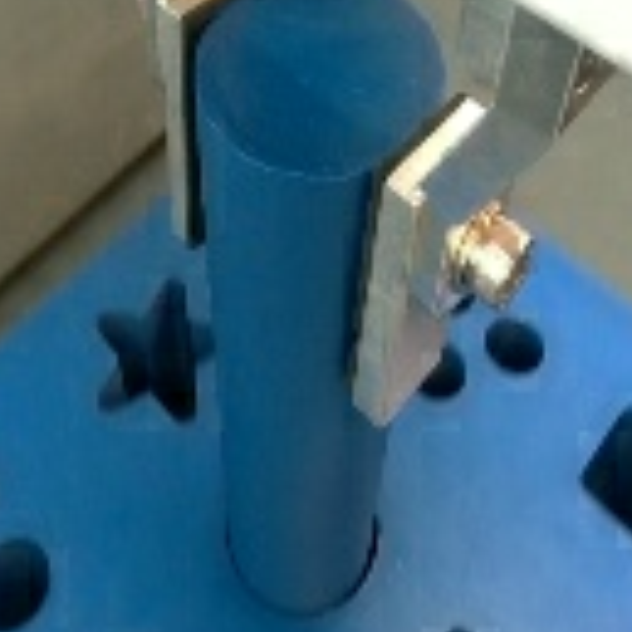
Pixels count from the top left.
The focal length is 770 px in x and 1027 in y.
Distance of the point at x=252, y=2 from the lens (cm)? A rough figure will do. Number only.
14
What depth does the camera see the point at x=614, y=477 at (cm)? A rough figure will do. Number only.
25
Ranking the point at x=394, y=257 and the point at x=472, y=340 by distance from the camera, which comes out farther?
point at x=472, y=340
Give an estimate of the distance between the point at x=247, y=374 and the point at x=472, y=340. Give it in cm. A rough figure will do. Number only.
12
